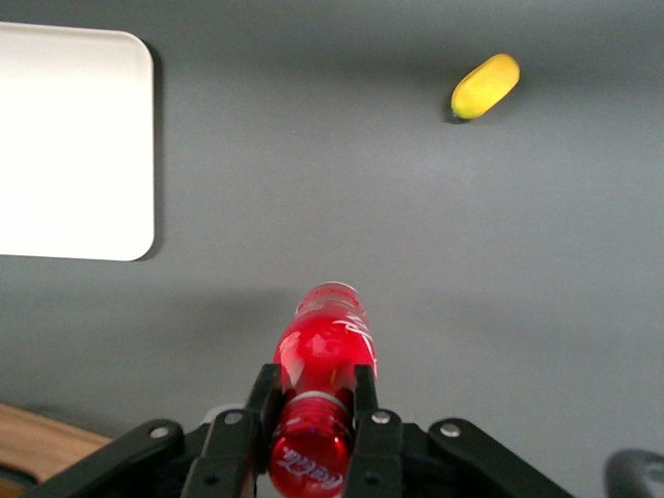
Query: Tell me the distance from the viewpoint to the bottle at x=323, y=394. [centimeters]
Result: about 14.1 cm
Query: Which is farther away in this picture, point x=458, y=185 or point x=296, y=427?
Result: point x=458, y=185
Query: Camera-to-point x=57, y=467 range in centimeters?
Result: about 46.0 cm
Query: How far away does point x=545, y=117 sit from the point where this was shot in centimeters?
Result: about 49.4 cm
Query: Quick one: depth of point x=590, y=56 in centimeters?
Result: about 48.5 cm
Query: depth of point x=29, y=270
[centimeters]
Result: about 50.0 cm
